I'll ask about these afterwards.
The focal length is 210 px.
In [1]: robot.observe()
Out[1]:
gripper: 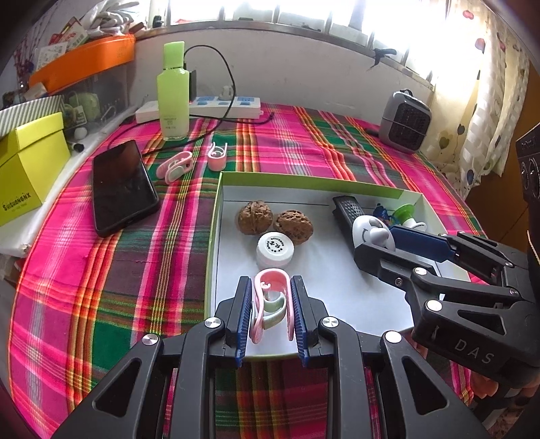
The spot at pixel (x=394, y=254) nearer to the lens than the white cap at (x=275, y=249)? Yes.
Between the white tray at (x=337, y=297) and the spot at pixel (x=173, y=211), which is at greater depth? spot at pixel (x=173, y=211)
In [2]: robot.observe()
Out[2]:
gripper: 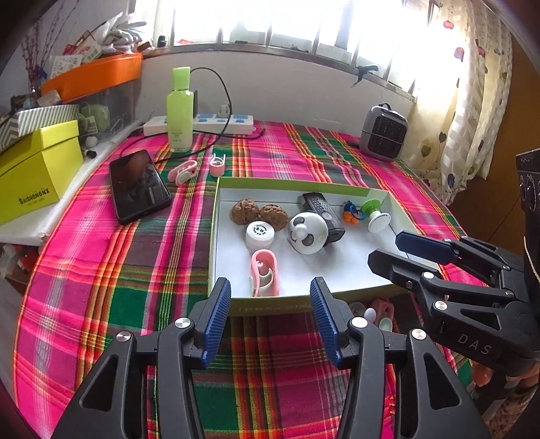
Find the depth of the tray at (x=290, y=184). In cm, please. 24
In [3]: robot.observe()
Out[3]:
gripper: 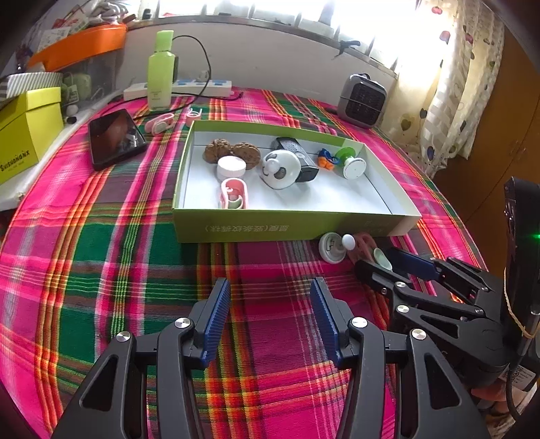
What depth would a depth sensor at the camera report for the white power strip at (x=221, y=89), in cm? 36
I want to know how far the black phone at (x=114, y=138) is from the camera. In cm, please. 20
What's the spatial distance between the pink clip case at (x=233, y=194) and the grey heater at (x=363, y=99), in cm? 45
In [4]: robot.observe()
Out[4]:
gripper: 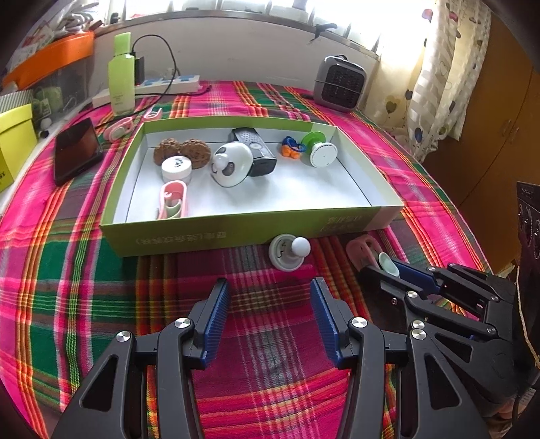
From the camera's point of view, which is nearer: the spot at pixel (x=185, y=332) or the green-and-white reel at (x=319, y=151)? spot at pixel (x=185, y=332)
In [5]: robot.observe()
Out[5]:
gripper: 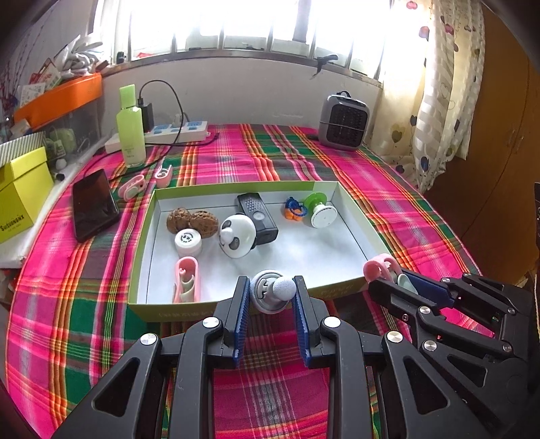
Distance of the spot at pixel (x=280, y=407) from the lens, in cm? 11
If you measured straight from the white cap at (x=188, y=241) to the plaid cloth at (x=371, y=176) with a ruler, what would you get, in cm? 37
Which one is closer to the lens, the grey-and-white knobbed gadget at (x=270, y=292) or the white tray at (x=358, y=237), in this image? grey-and-white knobbed gadget
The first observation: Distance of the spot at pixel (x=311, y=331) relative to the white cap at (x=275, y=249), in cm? 8
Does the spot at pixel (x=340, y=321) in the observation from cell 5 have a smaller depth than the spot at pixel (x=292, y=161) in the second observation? Yes.
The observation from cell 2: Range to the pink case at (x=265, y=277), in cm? 17
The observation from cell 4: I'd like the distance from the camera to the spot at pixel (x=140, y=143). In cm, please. 17
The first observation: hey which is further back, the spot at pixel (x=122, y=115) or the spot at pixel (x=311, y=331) spot at pixel (x=122, y=115)
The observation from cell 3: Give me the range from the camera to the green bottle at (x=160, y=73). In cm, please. 24
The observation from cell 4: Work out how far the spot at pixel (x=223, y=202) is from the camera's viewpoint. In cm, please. 17
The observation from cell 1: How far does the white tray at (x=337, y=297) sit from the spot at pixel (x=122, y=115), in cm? 57
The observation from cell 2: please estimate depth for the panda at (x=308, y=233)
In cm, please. 20
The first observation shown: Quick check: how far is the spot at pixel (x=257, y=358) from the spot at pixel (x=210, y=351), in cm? 5
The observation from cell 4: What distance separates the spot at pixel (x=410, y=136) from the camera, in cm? 51
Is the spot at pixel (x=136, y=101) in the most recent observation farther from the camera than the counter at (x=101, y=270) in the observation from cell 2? Yes.
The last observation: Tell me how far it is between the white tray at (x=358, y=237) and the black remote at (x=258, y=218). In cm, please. 12
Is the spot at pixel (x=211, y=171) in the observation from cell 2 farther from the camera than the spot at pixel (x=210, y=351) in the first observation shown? Yes.
